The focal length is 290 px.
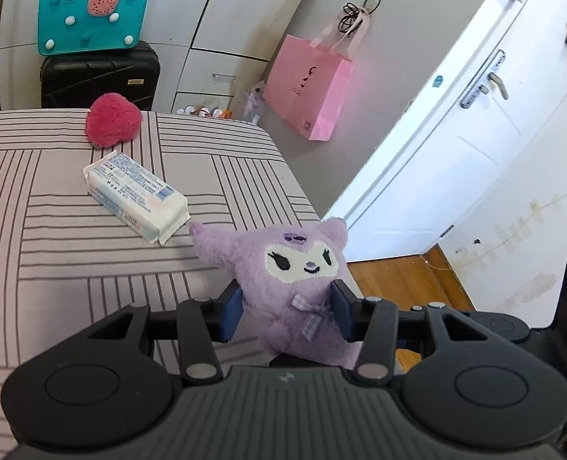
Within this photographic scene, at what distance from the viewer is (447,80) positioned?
0.568m

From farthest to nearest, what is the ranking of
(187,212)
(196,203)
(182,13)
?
(182,13) > (196,203) > (187,212)

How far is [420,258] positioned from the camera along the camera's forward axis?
5.193 ft

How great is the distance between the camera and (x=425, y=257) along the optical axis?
1595 mm

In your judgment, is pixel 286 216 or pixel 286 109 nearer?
pixel 286 216

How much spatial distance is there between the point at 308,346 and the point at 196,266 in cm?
11.0

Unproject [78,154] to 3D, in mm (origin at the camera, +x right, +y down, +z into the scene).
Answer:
(-191, -68, 215)

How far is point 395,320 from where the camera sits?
0.088 meters

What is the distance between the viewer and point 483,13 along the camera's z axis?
408 millimetres

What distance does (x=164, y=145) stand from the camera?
0.275 metres

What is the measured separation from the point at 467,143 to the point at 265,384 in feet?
3.387

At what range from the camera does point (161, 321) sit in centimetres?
8.9

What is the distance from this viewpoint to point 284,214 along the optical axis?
0.292m

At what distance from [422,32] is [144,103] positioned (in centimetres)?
77.8

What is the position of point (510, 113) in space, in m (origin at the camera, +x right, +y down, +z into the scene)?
(0.818, -0.410, 0.751)

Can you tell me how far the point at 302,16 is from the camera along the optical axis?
34.59 inches

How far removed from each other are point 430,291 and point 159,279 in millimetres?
1556

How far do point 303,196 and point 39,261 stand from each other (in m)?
0.268

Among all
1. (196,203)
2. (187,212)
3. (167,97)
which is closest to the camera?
(187,212)

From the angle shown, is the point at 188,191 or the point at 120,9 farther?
the point at 120,9

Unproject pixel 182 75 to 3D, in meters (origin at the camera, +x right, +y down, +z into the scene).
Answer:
(-0.374, -0.565, 0.920)

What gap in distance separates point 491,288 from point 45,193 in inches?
68.77

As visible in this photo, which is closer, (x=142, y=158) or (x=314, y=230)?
(x=314, y=230)
